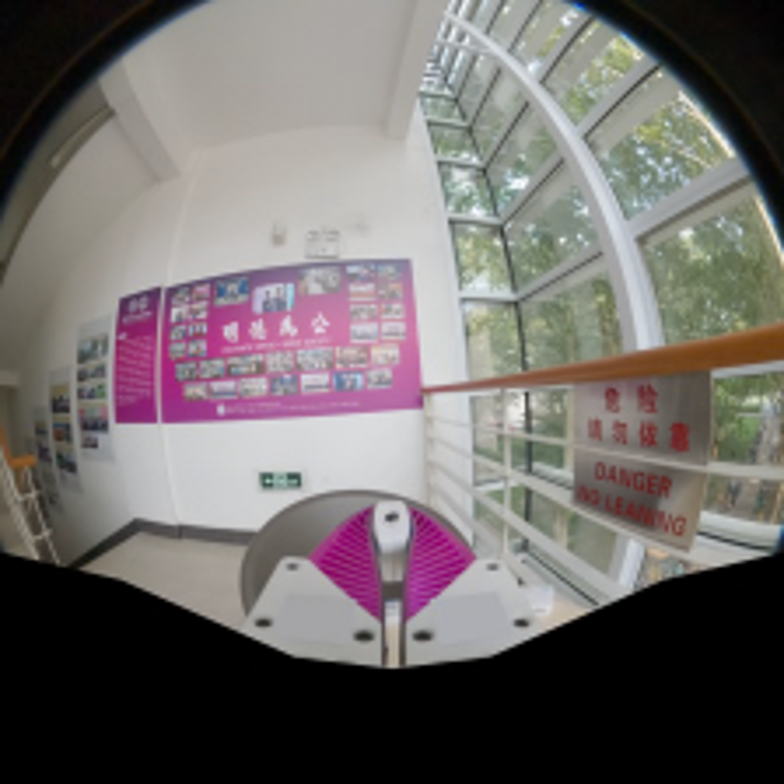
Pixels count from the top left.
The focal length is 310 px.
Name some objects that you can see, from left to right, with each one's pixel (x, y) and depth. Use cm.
green exit sign: [271, 481], 216.9 cm
purple photo display board: [316, 337], 223.4 cm

